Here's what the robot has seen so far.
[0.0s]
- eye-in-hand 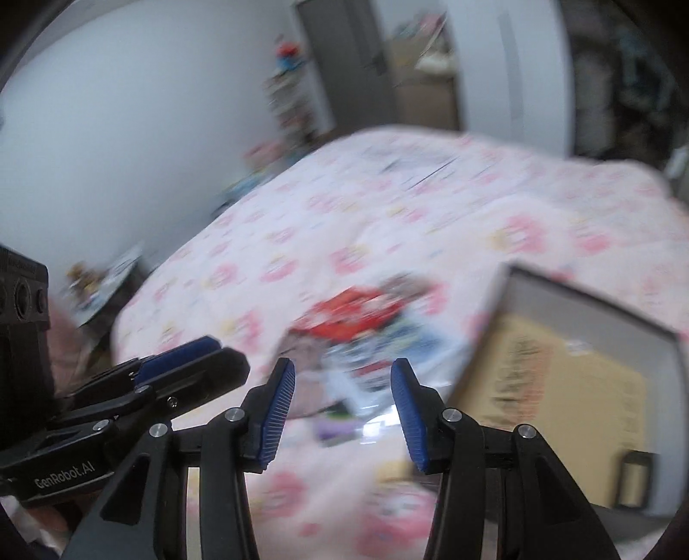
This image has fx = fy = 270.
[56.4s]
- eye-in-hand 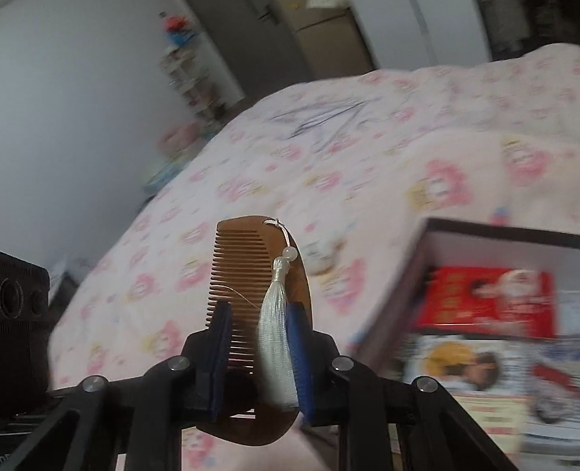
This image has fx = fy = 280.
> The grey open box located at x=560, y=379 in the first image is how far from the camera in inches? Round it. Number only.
8
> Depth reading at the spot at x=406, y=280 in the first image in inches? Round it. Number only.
17
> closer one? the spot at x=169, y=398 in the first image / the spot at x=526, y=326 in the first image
spot at x=169, y=398 in the first image
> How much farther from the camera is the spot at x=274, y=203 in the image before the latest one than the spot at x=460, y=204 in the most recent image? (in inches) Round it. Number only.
20
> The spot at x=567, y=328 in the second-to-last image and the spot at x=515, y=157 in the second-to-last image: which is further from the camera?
spot at x=515, y=157 in the second-to-last image
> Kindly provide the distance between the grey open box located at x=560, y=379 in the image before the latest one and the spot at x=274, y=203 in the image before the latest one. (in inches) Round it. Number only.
34
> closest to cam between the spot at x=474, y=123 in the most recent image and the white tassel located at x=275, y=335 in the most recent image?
white tassel located at x=275, y=335 in the most recent image
